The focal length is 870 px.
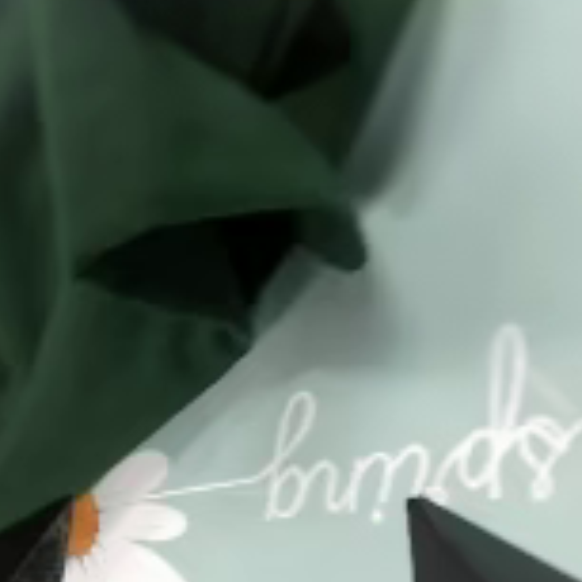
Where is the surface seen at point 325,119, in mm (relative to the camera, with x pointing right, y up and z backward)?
(9, 48, -248)

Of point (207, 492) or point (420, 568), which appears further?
point (207, 492)

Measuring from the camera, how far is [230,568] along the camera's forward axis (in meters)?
0.288

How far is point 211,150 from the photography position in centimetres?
21.7

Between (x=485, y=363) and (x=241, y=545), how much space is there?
10.6 cm

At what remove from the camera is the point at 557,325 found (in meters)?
0.225

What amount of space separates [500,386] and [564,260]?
0.120 feet

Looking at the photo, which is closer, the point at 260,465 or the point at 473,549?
the point at 473,549

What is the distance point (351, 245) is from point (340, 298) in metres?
0.018

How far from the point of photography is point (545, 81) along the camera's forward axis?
0.724 feet

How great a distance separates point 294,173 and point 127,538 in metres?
0.163

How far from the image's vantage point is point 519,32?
22.3 centimetres

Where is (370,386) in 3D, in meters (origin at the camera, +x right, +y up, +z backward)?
(0.023, -0.028, -0.254)

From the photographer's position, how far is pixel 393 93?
24.1 centimetres

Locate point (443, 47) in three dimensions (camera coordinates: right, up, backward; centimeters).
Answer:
(3.9, 6.2, -23.3)

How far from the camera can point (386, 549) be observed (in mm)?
255

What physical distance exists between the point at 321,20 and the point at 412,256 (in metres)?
0.069

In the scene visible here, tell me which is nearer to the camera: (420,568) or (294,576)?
(420,568)

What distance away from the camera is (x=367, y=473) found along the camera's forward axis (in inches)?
10.09

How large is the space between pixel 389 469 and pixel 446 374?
0.112ft

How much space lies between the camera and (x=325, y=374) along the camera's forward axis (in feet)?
0.857
